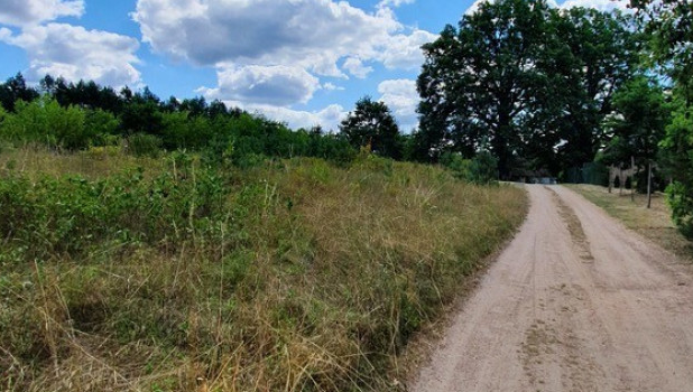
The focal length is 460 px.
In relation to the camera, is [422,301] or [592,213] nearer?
[422,301]

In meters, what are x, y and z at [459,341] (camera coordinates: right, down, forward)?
(1.17, 1.48, 4.75)

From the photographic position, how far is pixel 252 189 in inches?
299

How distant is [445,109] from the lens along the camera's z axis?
45.2 metres

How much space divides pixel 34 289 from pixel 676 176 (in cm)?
1144

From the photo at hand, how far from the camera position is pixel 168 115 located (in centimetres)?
2435

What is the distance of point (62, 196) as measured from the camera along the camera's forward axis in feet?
18.3

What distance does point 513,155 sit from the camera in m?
43.9

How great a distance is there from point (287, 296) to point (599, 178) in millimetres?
36695

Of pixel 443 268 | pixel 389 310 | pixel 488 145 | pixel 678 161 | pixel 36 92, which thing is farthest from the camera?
pixel 36 92

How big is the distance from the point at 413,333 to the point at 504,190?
708 inches

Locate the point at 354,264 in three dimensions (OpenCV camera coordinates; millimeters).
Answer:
(121, 839, 5770)

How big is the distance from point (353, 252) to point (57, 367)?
3548mm

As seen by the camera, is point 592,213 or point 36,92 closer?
point 592,213

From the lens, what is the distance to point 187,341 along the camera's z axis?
11.8ft

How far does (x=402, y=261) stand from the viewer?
630 centimetres

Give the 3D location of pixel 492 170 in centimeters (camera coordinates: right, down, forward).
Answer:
(785, -136, 2413)

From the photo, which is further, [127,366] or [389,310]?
[389,310]

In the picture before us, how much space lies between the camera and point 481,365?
13.8 ft

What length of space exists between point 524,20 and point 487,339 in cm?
4521

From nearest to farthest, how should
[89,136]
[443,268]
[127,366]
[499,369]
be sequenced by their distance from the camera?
[127,366], [499,369], [443,268], [89,136]

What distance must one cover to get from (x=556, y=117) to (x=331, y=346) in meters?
42.7

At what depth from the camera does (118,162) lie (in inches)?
367
